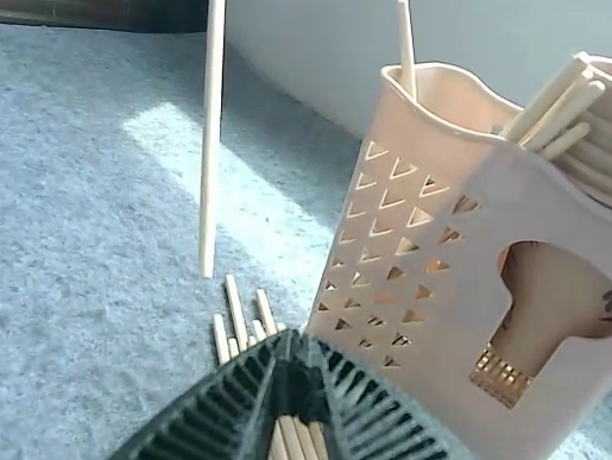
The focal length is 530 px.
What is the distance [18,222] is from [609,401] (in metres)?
0.383

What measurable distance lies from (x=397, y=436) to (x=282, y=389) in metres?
0.030

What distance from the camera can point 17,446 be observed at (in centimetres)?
21.8

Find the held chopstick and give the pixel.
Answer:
(212, 113)

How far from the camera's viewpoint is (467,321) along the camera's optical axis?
0.740ft

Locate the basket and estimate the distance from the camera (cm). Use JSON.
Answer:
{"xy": [440, 291], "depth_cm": 23.0}

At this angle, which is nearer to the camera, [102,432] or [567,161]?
[567,161]

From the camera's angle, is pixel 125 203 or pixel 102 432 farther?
pixel 125 203

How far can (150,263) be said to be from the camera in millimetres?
331

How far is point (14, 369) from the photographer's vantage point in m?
0.247

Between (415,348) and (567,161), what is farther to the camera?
(415,348)

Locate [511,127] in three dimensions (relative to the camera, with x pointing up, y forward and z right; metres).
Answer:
(0.037, 0.192, 0.074)

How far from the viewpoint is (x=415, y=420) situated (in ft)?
0.301

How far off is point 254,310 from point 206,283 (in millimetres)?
35

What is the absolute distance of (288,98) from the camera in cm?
65.0

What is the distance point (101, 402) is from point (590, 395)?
20.6cm

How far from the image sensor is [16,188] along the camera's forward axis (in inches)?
14.16

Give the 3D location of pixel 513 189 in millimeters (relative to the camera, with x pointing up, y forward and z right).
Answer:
(15, 194, 77)

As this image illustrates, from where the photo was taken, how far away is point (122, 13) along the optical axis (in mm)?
696
